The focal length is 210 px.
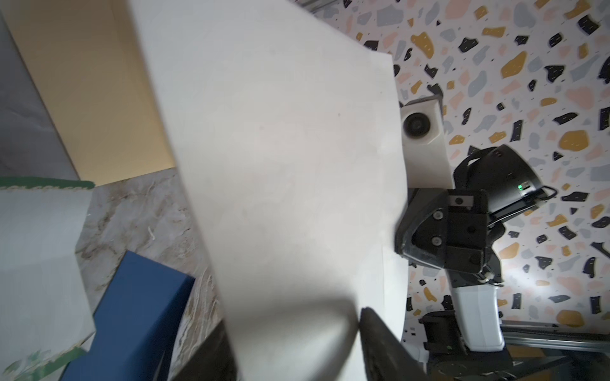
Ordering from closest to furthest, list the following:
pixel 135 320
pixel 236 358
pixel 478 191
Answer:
pixel 236 358 → pixel 478 191 → pixel 135 320

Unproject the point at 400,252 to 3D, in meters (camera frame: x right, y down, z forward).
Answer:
(0.066, 0.034, 0.142)

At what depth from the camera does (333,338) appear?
0.085 meters

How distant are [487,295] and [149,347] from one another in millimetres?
446

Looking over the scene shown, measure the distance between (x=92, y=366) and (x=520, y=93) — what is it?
37.66 inches

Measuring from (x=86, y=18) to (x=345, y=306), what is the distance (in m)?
0.365

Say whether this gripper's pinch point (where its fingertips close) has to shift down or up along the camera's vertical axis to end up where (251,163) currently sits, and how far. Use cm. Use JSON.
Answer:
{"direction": "up", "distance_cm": 5.8}

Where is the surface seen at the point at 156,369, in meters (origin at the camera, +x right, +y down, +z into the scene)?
(-0.177, 0.196, 0.260)

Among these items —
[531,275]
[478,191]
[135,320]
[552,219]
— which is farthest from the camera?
[531,275]

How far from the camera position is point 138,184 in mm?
265

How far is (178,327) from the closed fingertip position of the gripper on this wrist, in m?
0.284

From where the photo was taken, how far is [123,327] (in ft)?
0.762

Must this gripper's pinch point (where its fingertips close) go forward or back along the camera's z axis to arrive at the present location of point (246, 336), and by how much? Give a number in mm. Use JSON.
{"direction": "back", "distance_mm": 31}

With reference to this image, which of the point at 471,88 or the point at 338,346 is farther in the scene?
the point at 471,88

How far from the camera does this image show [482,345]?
35.6 cm

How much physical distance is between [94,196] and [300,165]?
0.267 meters

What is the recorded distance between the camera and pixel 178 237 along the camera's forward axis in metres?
0.306

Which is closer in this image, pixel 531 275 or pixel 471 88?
pixel 471 88

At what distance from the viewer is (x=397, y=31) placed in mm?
588

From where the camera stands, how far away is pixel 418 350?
42.3 cm

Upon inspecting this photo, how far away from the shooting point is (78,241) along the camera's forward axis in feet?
0.676

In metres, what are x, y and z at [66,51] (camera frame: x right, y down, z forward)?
(-0.233, -0.138, 0.212)

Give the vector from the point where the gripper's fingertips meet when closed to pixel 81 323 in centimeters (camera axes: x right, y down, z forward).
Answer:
(-20.8, 6.0, 10.6)

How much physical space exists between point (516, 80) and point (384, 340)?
2.626ft

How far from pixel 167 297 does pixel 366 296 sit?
0.940 feet

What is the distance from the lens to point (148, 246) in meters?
0.268

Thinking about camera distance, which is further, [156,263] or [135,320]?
[156,263]
